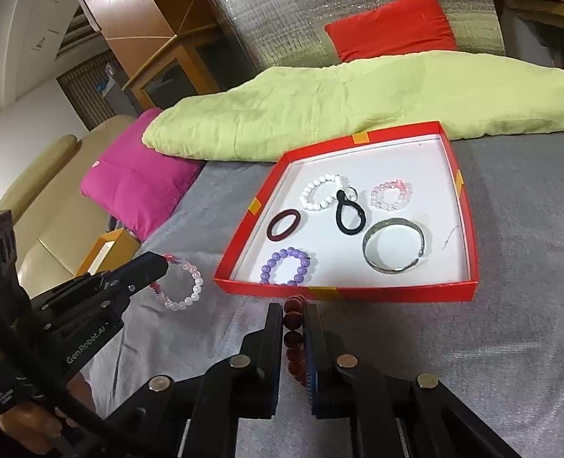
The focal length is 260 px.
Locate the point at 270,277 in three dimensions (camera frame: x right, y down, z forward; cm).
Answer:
(-1.2, 5.3, 27.9)

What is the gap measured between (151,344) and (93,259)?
456 millimetres

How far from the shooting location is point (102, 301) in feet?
0.44

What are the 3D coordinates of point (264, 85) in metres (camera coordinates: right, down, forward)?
(-0.049, -0.385, 0.621)

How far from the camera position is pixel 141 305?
367 millimetres

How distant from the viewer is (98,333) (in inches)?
4.48

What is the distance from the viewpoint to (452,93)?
0.30 metres

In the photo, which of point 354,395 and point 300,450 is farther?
point 300,450

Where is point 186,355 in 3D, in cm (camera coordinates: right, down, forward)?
(-10.9, 14.1, 25.7)

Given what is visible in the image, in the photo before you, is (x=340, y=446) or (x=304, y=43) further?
(x=304, y=43)

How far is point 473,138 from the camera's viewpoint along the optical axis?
0.29 m

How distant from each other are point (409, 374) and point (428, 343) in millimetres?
28

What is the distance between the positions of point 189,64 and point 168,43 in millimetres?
123

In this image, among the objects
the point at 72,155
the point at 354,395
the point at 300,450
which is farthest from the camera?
the point at 72,155

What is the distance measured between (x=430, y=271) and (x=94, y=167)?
821mm

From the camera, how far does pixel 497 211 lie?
20.0 centimetres

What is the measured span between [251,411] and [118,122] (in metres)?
1.26

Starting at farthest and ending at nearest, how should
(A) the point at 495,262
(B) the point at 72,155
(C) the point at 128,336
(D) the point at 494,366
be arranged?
1. (B) the point at 72,155
2. (C) the point at 128,336
3. (A) the point at 495,262
4. (D) the point at 494,366

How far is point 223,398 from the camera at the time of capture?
6.0 centimetres

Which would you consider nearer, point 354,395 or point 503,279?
point 354,395

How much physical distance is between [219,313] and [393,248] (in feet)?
0.66

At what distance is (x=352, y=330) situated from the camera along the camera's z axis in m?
0.20

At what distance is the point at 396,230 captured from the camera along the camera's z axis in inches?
9.62
